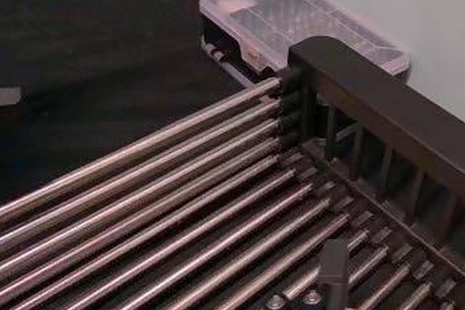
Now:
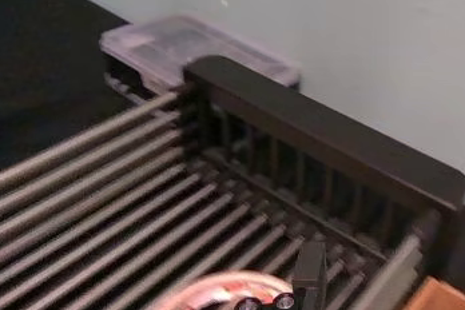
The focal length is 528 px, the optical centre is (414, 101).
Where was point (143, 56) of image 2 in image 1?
[243, 24]
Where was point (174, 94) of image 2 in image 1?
[277, 79]
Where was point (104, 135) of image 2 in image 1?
[199, 124]
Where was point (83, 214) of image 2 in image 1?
[170, 207]
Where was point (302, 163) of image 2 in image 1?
[418, 181]
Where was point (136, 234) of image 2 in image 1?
[225, 237]
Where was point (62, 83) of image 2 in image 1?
[156, 42]
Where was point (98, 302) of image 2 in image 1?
out of view
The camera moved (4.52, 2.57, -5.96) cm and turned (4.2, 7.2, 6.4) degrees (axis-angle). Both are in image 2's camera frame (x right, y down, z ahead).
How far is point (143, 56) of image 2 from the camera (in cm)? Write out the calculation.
Same point in image 1: (243, 24)
Lens distortion: small
Without the rotation = (243, 24) rotated by (-4.2, -7.2, -6.4) degrees = (162, 84)
Disparity in y = 84 - 56 = 28 px
Pixels from centre = 84 - 101 = -17 px
Depth = (focal length × move down - pixels from centre × move ahead) / disparity = (528 × 2.57 - (-17) × (-5.96)) / 28 = (1356.96 - 101.32) / 28 = 1255.64 / 28 = 44.8 cm
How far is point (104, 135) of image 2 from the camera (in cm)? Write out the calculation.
Same point in image 1: (199, 124)
Lens distortion: small
Without the rotation = (199, 124) rotated by (-4.2, -7.2, -6.4) degrees = (122, 195)
Disparity in y = 195 - 135 = 60 px
Pixels from centre = 195 - 101 = 94 px
Depth = (focal length × move down - pixels from centre × move ahead) / disparity = (528 × 2.57 - 94 × (-5.96)) / 60 = (1356.96 - (-560.24)) / 60 = 1917.2 / 60 = 32.0 cm
